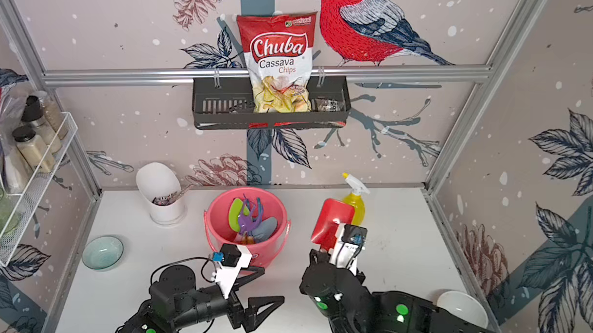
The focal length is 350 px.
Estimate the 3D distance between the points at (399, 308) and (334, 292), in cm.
9.3
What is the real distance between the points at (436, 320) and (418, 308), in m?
0.026
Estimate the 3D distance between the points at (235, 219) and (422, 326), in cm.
61.3
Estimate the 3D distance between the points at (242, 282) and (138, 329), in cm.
22.4
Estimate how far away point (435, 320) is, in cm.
46.7
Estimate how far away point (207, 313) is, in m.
0.613
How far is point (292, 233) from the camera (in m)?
0.921
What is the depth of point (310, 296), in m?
0.495
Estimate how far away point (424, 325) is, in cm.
46.4
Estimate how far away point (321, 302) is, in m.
0.485
